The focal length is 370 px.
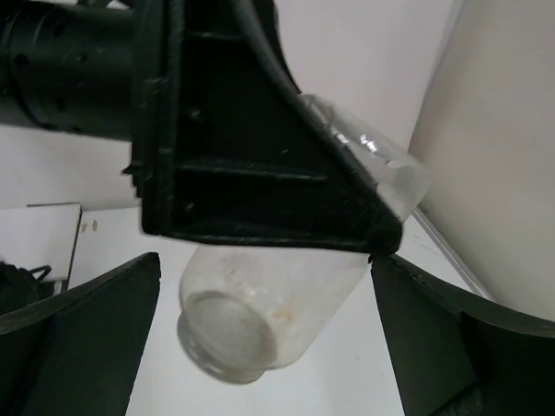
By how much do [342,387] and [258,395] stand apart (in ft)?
0.392

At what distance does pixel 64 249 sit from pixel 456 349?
2.285 feet

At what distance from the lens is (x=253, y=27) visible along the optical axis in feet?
0.345

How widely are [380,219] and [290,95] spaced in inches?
2.00

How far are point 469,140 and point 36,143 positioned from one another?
820 mm

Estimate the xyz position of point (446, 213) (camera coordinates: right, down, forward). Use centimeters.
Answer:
(37.8, 1.3, 80.6)

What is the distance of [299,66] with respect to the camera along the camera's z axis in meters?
0.686

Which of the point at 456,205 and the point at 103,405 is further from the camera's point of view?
the point at 456,205

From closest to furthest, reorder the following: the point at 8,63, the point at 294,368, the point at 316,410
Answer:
1. the point at 8,63
2. the point at 316,410
3. the point at 294,368

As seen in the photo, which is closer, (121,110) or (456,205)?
(121,110)

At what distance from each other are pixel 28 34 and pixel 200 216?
99 millimetres

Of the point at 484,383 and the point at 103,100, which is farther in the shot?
the point at 103,100

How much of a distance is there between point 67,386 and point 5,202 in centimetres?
77.1

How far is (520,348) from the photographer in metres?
0.057

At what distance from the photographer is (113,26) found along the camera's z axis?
13.9cm

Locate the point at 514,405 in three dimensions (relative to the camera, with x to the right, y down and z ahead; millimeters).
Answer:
(41, 34, 62)

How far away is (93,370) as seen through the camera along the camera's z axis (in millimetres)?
95

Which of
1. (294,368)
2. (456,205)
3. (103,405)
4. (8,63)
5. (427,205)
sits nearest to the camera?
(103,405)

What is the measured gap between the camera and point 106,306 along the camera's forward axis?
0.102 metres

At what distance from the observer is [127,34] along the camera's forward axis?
13.7 centimetres

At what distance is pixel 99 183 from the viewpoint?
0.718 meters

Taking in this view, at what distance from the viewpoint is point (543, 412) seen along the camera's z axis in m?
0.057

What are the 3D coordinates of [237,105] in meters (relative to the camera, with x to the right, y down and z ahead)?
(-0.013, -0.032, 0.115)
